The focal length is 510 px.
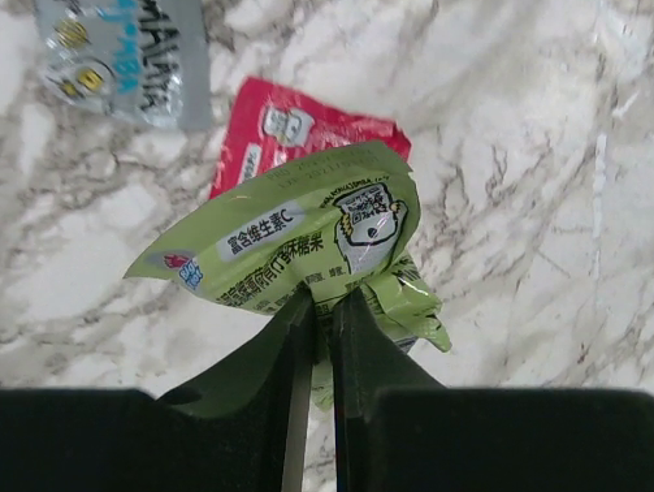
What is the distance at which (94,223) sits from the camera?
0.990 feet

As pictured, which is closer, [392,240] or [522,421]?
[522,421]

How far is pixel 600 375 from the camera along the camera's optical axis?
0.329 meters

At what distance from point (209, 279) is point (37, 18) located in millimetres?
180

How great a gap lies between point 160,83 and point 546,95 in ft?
0.704

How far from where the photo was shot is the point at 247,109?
28.2 cm

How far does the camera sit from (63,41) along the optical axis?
0.777 ft

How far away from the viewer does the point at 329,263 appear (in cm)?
13.9

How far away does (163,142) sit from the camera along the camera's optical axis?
291mm

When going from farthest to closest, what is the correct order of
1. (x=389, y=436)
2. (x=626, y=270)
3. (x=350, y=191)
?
(x=626, y=270), (x=350, y=191), (x=389, y=436)

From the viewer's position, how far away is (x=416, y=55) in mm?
281

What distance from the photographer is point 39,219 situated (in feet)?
0.988

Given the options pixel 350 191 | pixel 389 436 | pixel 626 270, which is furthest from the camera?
pixel 626 270

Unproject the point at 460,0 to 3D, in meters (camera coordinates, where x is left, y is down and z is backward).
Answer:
(-0.074, -0.135, -0.274)

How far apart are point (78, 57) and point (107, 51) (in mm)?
13

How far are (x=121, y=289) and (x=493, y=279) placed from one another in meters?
0.227

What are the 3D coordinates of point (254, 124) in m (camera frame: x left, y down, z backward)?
(0.040, -0.067, -0.282)

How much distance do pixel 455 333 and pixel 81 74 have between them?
253 mm

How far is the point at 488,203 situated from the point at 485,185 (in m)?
0.011

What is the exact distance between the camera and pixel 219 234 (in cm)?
13.8

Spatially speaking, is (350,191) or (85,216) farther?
(85,216)

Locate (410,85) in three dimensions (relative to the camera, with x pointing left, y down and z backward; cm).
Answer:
(-4.7, -9.1, -28.4)

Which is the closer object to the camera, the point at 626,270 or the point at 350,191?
the point at 350,191
